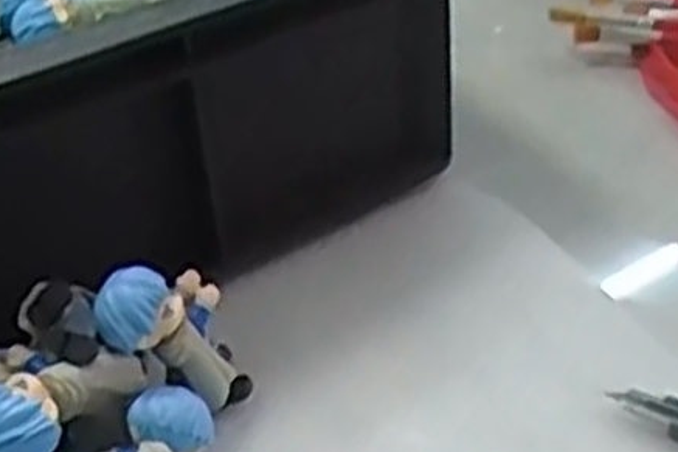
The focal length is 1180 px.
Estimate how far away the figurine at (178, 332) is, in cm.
40.3
